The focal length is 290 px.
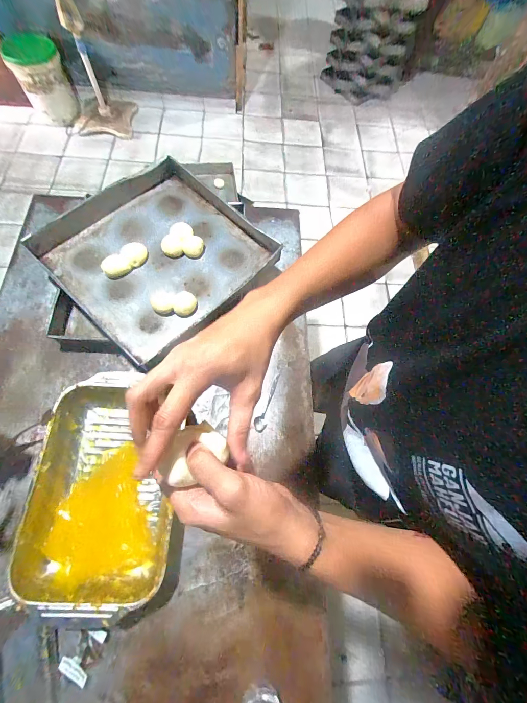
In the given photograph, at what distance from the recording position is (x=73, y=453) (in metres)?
0.65

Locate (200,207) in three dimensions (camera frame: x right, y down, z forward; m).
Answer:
(-0.180, -0.415, 0.844)

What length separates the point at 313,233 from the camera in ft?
6.23

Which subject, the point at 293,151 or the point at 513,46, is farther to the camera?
the point at 293,151

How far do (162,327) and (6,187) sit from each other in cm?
225.1

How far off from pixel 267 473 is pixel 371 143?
220.8 centimetres

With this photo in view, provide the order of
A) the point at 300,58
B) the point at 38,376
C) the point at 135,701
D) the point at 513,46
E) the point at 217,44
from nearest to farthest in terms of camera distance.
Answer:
the point at 135,701, the point at 38,376, the point at 513,46, the point at 217,44, the point at 300,58

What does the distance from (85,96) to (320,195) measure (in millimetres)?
1791

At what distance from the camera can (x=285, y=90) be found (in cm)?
212.8

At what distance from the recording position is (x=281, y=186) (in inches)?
75.15

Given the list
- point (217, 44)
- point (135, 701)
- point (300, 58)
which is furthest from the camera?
point (300, 58)

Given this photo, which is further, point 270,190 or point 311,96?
point 311,96

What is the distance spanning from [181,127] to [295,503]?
97.04 inches

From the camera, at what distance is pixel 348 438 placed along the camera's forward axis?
1.341 feet

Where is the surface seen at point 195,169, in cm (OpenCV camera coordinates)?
(-34.9, -93.6, 150.9)

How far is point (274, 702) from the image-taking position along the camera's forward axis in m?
0.51

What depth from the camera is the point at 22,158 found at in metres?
1.93

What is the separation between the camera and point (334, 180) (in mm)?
1878

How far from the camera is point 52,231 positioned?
0.74 m

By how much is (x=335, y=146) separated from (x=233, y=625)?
241.2 centimetres

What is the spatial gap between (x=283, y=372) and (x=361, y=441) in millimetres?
362

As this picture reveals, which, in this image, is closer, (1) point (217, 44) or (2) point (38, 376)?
(2) point (38, 376)

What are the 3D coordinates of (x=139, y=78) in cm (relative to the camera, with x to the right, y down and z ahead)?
(-77.3, -170.5, 182.8)
